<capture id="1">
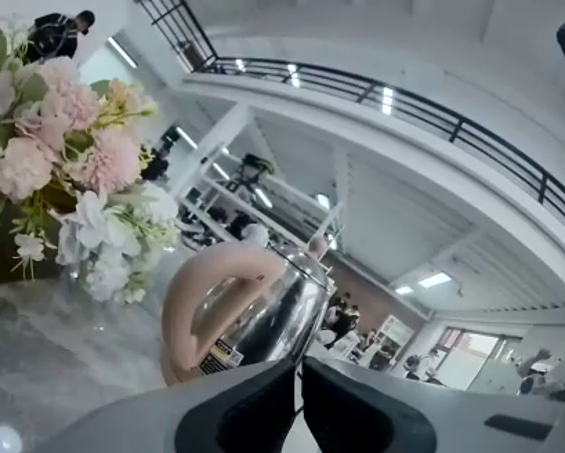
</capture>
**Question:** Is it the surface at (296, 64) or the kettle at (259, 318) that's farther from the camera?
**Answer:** the surface at (296, 64)

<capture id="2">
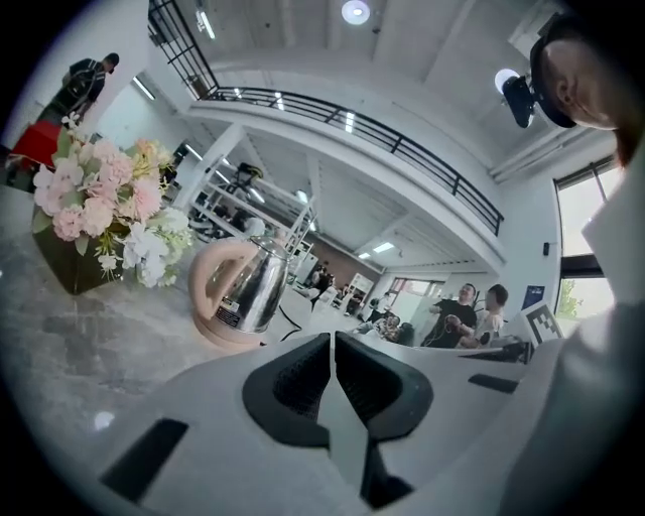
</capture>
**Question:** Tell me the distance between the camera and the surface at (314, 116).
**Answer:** 2.30 meters

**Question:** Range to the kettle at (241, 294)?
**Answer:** 0.23 meters

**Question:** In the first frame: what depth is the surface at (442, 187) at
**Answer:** 1.69 meters

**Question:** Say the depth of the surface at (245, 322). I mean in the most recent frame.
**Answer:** 0.23 meters

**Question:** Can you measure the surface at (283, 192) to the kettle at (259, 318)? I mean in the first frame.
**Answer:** 2.50 meters

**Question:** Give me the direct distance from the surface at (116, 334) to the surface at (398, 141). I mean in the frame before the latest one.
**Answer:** 2.49 meters

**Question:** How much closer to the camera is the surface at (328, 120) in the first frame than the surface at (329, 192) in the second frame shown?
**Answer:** 1.23 meters

